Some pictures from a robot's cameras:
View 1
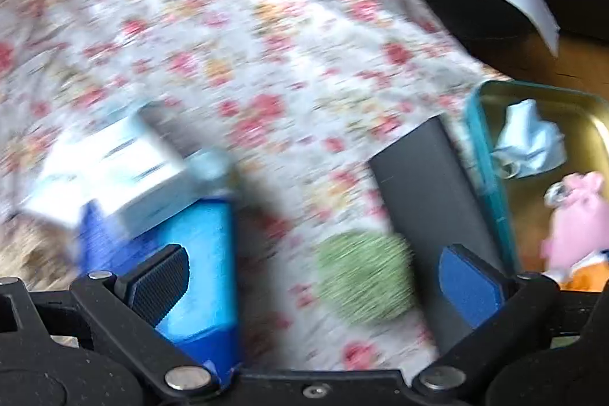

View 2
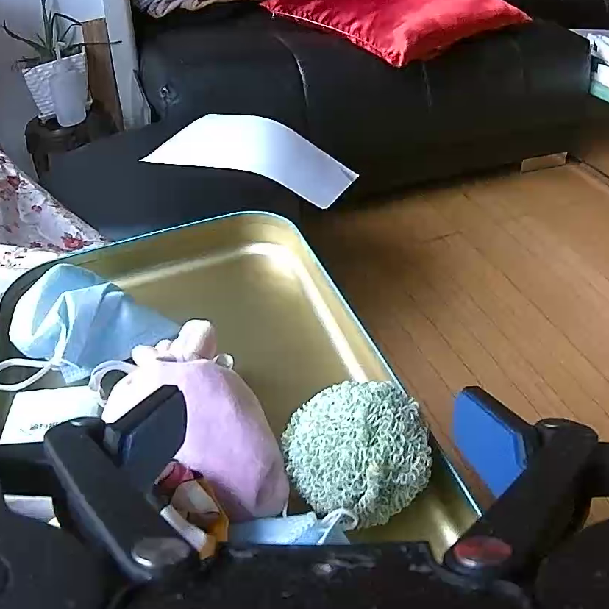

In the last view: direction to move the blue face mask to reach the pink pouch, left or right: right
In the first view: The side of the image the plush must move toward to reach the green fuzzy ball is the left.
